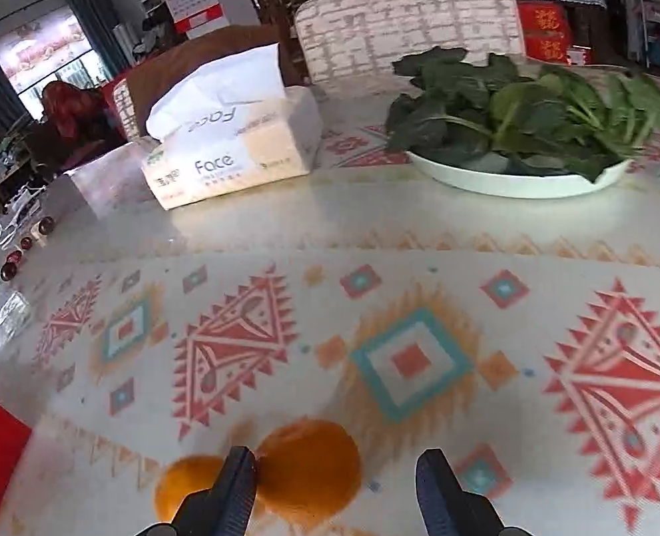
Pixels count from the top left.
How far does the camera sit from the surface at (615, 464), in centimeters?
10.1 centimeters
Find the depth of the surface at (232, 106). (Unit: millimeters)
309 millimeters
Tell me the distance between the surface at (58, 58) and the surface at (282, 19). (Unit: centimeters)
425.3 centimeters
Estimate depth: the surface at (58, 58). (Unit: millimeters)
4613 millimeters
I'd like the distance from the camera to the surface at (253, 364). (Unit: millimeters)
185 millimeters
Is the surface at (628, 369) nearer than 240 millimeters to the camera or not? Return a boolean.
true
